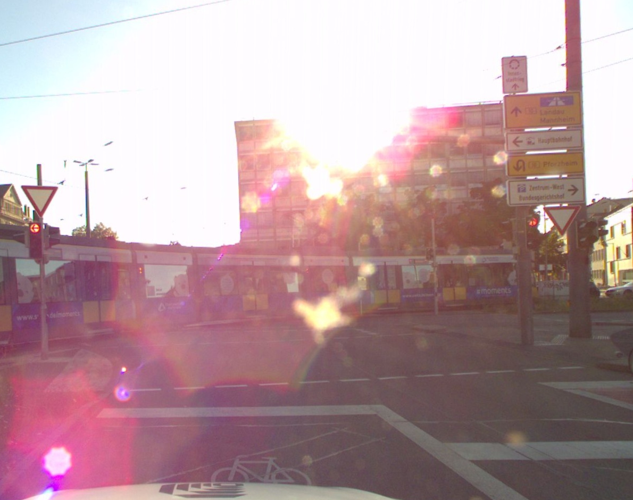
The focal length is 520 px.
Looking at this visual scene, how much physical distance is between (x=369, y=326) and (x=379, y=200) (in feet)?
126

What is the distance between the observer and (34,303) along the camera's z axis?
12674 millimetres

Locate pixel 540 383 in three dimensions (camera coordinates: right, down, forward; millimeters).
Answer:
(3299, 2039, 8786)

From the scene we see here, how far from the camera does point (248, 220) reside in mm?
55419

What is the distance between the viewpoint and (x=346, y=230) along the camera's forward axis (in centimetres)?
5334

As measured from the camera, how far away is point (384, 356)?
1187 cm

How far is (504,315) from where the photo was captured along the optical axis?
81.8ft

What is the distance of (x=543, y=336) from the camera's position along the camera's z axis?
15.9 metres

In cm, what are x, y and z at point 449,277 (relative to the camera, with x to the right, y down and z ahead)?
(677, 150, 2992)

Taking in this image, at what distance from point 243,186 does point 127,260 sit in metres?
39.3

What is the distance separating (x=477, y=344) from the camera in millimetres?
14145

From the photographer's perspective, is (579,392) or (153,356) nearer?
(579,392)

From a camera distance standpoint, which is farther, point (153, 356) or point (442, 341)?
point (442, 341)

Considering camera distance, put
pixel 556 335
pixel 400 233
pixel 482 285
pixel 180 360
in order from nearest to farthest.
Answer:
pixel 180 360, pixel 556 335, pixel 482 285, pixel 400 233

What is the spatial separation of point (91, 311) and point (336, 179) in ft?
144

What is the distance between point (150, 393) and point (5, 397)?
2.34m

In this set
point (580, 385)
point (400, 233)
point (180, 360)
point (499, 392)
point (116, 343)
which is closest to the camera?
point (499, 392)

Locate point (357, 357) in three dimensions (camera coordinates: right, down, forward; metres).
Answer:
(0.82, 2.32, 11.65)

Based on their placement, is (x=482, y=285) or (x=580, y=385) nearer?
(x=580, y=385)

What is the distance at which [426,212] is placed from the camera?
51.4 metres

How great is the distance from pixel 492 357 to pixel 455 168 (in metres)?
48.8

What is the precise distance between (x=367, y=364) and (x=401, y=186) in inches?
1905

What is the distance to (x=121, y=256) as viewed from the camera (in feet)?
54.6
